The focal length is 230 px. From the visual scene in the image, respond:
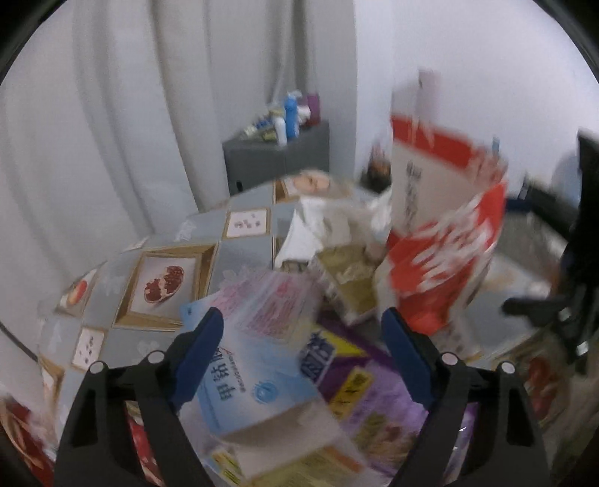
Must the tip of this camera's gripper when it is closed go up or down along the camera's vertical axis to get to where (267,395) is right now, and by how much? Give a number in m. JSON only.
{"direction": "down", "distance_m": 0.055}

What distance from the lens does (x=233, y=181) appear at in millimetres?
1006

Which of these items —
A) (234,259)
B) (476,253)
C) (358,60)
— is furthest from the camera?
(358,60)

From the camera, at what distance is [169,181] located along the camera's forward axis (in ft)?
2.593

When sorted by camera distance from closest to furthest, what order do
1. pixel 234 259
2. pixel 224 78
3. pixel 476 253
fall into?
pixel 476 253
pixel 234 259
pixel 224 78

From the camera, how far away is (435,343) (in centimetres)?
18.5

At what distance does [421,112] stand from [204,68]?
1310 mm

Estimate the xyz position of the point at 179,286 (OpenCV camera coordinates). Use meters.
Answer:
(-0.148, 0.041, 0.255)

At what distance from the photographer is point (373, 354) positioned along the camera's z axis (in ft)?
0.599

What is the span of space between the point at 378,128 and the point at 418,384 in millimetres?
1669

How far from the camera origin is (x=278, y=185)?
0.409 meters

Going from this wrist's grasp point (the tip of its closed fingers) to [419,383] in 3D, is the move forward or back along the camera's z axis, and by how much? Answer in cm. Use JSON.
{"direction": "back", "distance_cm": 6.7}

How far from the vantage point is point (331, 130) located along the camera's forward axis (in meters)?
1.267

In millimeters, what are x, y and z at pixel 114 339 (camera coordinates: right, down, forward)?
(-223, 105, 197)

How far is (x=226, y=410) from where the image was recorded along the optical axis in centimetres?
11.5

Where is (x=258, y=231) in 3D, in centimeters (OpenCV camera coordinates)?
(-5.8, -2.9, 31.8)

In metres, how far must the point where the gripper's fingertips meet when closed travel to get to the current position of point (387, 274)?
0.058

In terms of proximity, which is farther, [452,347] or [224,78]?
[224,78]

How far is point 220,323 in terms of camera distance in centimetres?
10.6

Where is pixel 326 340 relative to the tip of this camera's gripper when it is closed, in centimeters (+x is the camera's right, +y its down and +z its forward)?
(2.5, 4.5, 6.7)

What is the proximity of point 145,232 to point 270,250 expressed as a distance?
0.866 meters

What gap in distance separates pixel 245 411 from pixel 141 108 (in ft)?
3.026

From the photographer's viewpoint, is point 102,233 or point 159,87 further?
point 102,233

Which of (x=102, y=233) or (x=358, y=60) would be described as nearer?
(x=102, y=233)

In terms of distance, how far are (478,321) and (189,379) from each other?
0.272m

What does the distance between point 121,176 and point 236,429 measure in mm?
992

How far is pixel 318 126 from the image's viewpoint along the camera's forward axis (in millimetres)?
1043
